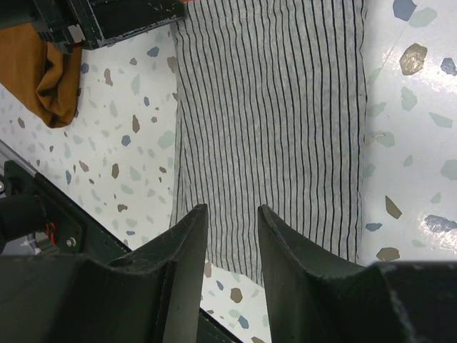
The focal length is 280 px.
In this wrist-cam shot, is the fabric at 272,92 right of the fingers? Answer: Yes.
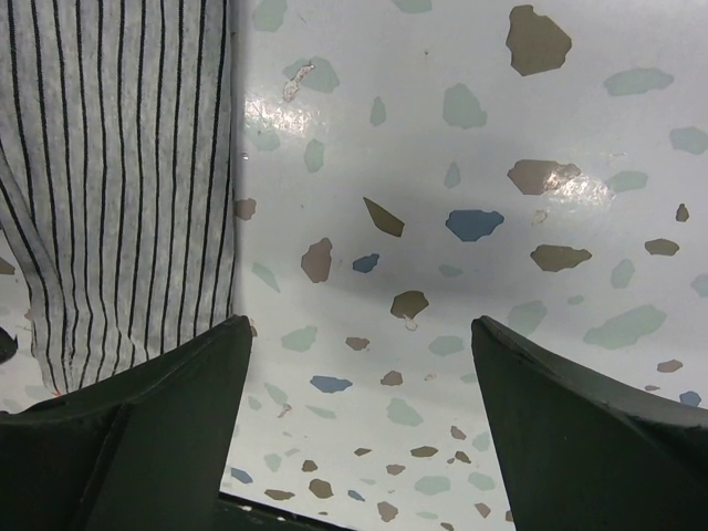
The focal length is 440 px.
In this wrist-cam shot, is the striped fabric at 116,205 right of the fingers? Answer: No.
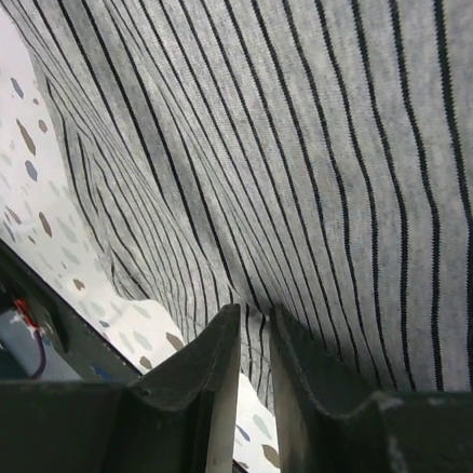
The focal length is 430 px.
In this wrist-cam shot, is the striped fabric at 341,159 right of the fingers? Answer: Yes.
